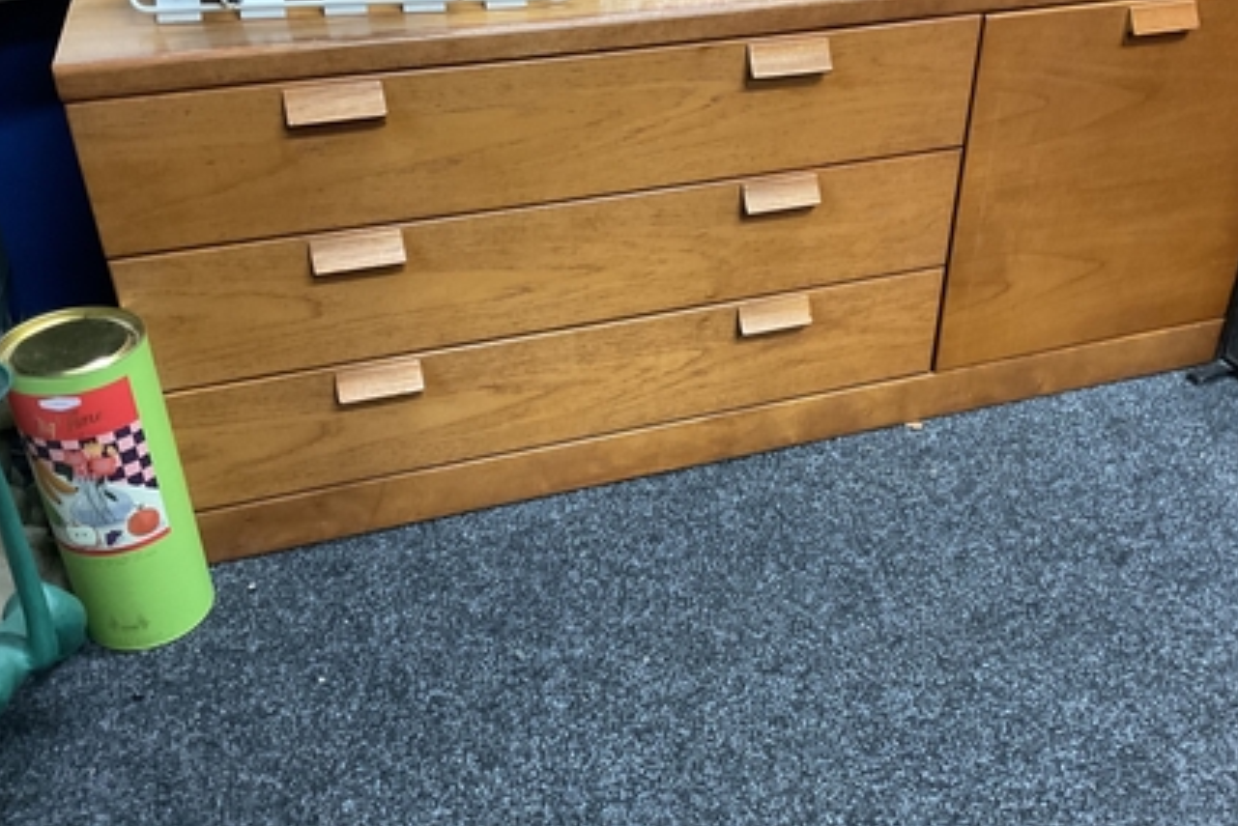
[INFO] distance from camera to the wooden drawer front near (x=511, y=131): 2.01m
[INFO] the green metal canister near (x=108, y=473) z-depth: 1.93m
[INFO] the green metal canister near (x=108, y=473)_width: 0.15m
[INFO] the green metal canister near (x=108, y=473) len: 0.36m
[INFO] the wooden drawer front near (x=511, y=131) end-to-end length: 0.95m
